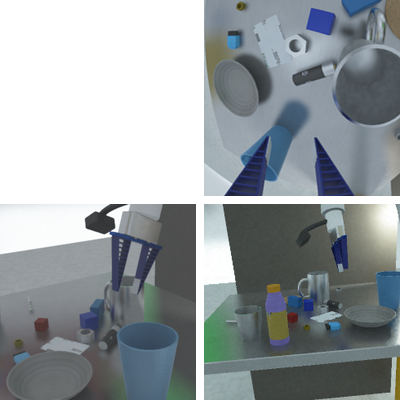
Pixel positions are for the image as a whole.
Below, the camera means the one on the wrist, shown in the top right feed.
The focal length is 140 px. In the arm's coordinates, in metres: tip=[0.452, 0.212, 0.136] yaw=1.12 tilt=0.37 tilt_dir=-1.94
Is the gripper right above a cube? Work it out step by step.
Cube: at (321, 21)
Where the gripper would land: (316, 95)
Offset right in the picture: about 0.003 m
Offset up in the picture: about 0.123 m
Picture right, in the arm's axes = (cos(yaw), sin(yaw)) = (cos(1.12), sin(1.12)) = (0.436, 0.900)
Picture up, in the arm's axes = (-sin(yaw), cos(yaw)) = (-0.900, 0.436)
Move = offset right * picture right + offset up * picture up = 0.003 * (0.436, 0.900) + 0.123 * (-0.900, 0.436) = (-0.109, 0.056) m
Goal = tip + move = (0.452, 0.212) + (-0.109, 0.056) = (0.343, 0.268) m
Length of the move = sqrt((-0.109)^2 + 0.056^2) = 0.123 m
Lined up (within 0.02 m)? 0.123 >= 0.02, so no
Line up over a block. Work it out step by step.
Block: at (362, 0)
Where the gripper would land: (316, 95)
Offset right in the picture: about 0.053 m
Offset up in the picture: about 0.158 m
Picture right, in the arm's axes = (cos(yaw), sin(yaw)) = (cos(1.12), sin(1.12)) = (0.436, 0.900)
Picture up, in the arm's axes = (-sin(yaw), cos(yaw)) = (-0.900, 0.436)
Move = offset right * picture right + offset up * picture up = 0.053 * (0.436, 0.900) + 0.158 * (-0.900, 0.436) = (-0.119, 0.117) m
Goal = tip + move = (0.452, 0.212) + (-0.119, 0.117) = (0.333, 0.329) m
Length of the move = sqrt((-0.119)^2 + 0.117^2) = 0.167 m
Lined up before moving (within 0.02 m)? 0.167 >= 0.02, so no
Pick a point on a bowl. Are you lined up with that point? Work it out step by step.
Bowl: at (235, 87)
Where the gripper would land: (316, 95)
Offset right in the picture: about -0.187 m
Offset up in the picture: about -0.017 m (as if seen from straight overhead; perspective puts the point's pixel above the landing spot)
Picture right, in the arm's axes = (cos(yaw), sin(yaw)) = (cos(1.12), sin(1.12)) = (0.436, 0.900)
Picture up, in the arm's axes = (-sin(yaw), cos(yaw)) = (-0.900, 0.436)
Move = offset right * picture right + offset up * picture up = -0.187 * (0.436, 0.900) + (-0.017) * (-0.900, 0.436) = (-0.066, -0.176) m
Goal = tip + move = (0.452, 0.212) + (-0.066, -0.176) = (0.386, 0.036) m
Length of the move = sqrt((-0.066)^2 + (-0.176)^2) = 0.188 m
Lined up (within 0.02 m)? 0.188 >= 0.02, so no
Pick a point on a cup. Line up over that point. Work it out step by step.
Cup: at (277, 152)
Where the gripper would land: (316, 95)
Offset right in the picture: about -0.046 m
Offset up in the picture: about -0.096 m
Picture right, in the arm's axes = (cos(yaw), sin(yaw)) = (cos(1.12), sin(1.12)) = (0.436, 0.900)
Picture up, in the arm's axes = (-sin(yaw), cos(yaw)) = (-0.900, 0.436)
Move = offset right * picture right + offset up * picture up = -0.046 * (0.436, 0.900) + (-0.096) * (-0.900, 0.436) = (0.066, -0.083) m
Goal = tip + move = (0.452, 0.212) + (0.066, -0.083) = (0.518, 0.129) m
Length of the move = sqrt(0.066^2 + (-0.083)^2) = 0.106 m
Lined up before moving (within 0.02 m)? 0.106 >= 0.02, so no
